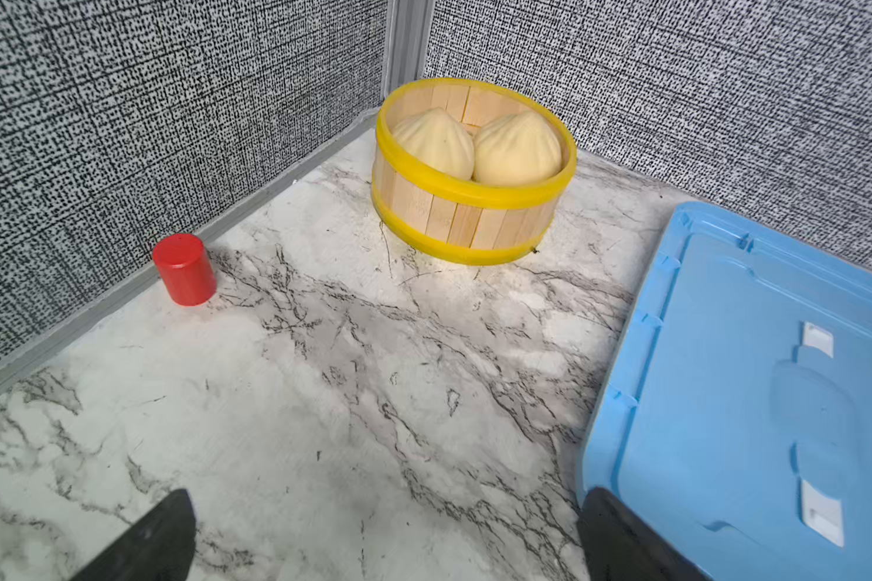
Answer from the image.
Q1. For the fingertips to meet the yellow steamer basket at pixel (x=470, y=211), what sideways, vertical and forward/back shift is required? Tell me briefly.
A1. You'd move 6.3 cm right, 0.7 cm up and 21.0 cm forward.

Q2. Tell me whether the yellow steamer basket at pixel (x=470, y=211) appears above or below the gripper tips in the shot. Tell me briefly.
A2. In the shot, the yellow steamer basket at pixel (x=470, y=211) is above the gripper tips.

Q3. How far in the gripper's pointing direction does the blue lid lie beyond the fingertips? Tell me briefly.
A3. The blue lid is 12.6 cm ahead.

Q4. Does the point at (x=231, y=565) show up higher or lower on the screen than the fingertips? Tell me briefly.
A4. The point at (x=231, y=565) is lower in the picture.

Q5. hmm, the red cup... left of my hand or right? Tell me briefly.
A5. My answer: left.

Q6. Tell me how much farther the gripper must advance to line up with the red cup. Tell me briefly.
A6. Estimated 15.9 cm.

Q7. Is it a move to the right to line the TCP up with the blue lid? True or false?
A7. true

